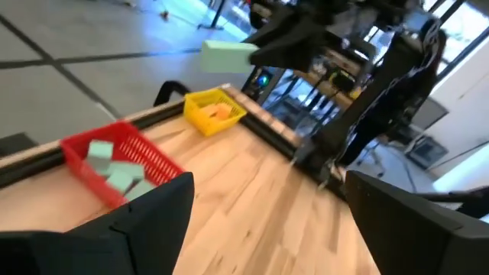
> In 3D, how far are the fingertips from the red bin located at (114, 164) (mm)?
369 mm
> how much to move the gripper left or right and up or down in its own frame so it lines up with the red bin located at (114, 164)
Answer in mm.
226 mm to the left; 119 mm down
